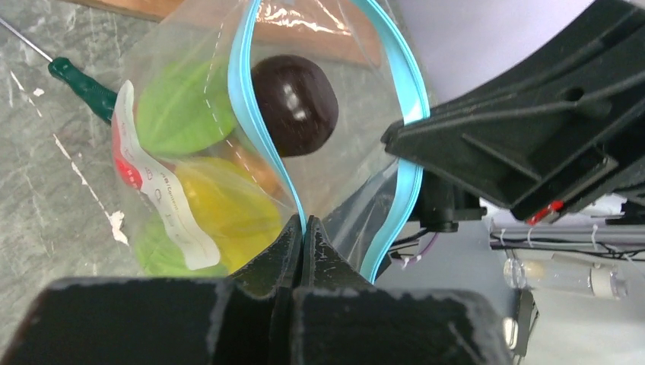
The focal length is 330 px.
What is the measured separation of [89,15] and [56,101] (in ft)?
0.30

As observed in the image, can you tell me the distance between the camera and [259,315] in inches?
1.73

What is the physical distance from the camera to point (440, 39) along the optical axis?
625 mm

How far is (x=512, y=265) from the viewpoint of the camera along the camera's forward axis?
0.74 m

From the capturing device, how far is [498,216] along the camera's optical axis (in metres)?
0.71

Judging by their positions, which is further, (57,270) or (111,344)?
(57,270)

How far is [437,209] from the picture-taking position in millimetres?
410

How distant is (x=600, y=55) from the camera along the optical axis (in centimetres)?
14.5

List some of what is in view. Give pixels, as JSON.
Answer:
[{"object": "teal zipper", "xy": [242, 99]}]

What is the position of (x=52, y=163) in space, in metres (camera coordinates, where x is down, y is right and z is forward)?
(-0.019, -0.233, 0.280)

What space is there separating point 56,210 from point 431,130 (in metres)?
0.31

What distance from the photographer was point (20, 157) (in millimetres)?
268

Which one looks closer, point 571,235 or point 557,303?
point 571,235

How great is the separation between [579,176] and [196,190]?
0.660 feet

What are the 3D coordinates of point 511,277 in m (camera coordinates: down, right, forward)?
(0.213, 0.433, 0.742)

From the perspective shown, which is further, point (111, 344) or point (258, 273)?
point (258, 273)

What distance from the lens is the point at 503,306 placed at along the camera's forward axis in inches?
28.53

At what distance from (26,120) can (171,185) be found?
18.6 centimetres
